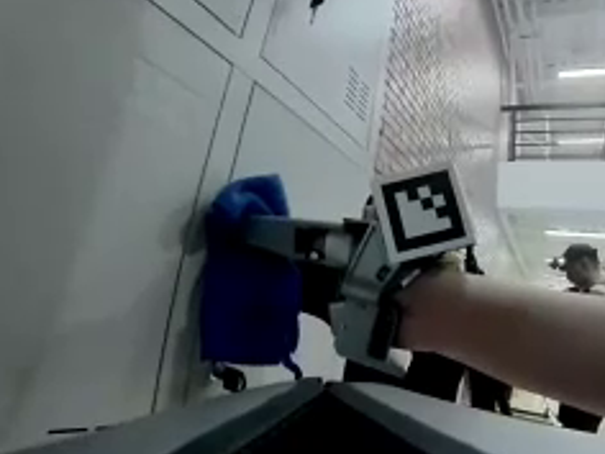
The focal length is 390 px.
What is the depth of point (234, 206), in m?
0.316
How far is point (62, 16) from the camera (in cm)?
21.1
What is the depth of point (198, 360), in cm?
31.5
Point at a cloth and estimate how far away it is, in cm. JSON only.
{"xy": [249, 273], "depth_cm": 32.9}
